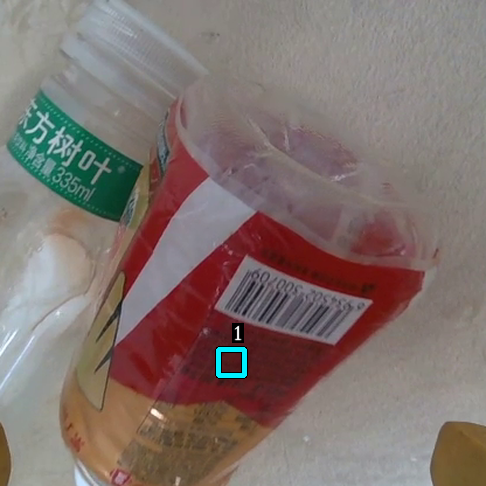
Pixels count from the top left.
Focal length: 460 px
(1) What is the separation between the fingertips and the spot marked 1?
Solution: 20 millimetres from the fingertips.
